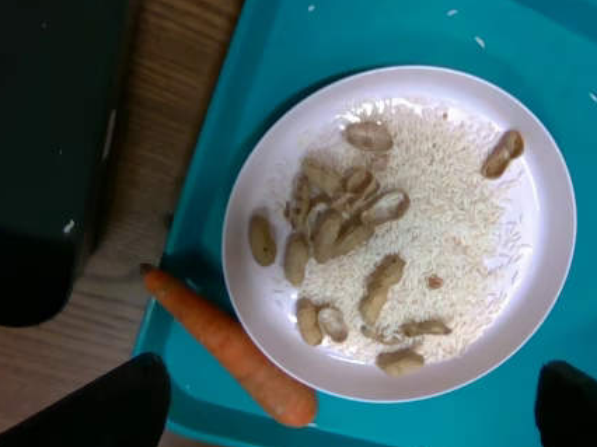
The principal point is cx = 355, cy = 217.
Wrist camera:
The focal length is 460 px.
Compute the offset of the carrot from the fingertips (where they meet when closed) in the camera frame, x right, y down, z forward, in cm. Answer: (-3.6, 6.4, 15.1)
